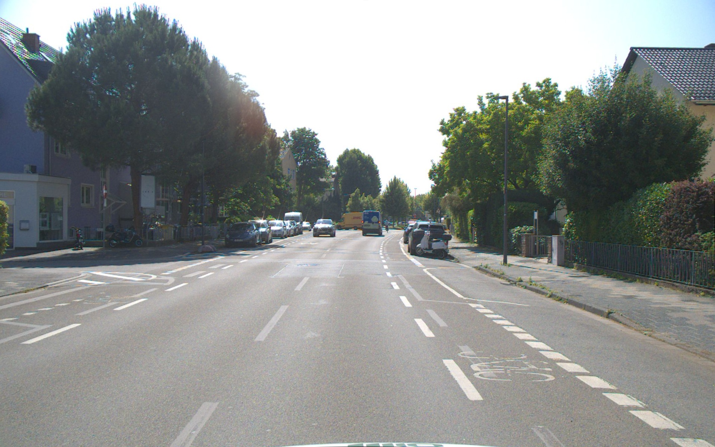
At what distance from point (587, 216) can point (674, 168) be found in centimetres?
329

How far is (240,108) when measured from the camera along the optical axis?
34853 mm

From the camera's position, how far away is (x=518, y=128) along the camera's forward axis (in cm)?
3373

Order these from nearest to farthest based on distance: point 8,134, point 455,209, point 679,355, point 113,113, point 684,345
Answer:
1. point 679,355
2. point 684,345
3. point 113,113
4. point 8,134
5. point 455,209

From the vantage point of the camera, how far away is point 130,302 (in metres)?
10.7

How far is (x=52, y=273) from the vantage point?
16.7 m

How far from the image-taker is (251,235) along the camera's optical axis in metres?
36.2

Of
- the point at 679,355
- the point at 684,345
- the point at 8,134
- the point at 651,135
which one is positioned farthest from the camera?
the point at 8,134

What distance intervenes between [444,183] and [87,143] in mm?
21845

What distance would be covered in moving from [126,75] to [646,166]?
79.7 feet

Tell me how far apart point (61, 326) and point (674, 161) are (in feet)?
56.8

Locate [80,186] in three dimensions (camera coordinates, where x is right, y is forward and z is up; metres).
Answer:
(-17.48, 37.15, 1.94)

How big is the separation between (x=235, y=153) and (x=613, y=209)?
81.0 ft

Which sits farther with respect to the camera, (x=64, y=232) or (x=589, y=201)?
(x=64, y=232)

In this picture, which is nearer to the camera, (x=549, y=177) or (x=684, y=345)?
(x=684, y=345)

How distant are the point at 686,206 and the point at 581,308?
484cm

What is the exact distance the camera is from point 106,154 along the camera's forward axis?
30.3m

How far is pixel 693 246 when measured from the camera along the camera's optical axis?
13818mm

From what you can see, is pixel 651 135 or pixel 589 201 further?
pixel 589 201

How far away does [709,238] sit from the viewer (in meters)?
13.4

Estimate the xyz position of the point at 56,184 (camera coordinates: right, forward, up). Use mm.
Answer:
(-16112, 31579, 1751)

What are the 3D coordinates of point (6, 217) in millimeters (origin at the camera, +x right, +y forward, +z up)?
(-10735, 18068, 60)

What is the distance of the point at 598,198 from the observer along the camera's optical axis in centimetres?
1978
